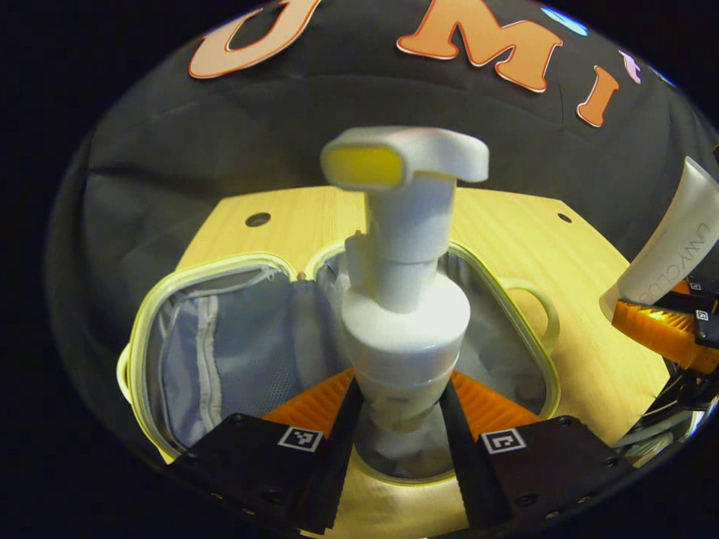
* **nearer the camera, pixel <255, 230> or pixel <198, 290>:** pixel <198, 290>
* **nearer the camera, pixel <243, 310> or pixel <354, 197>:** pixel <243, 310>
* **nearer the camera, pixel <487, 442> or pixel <314, 337>:** pixel <487, 442>
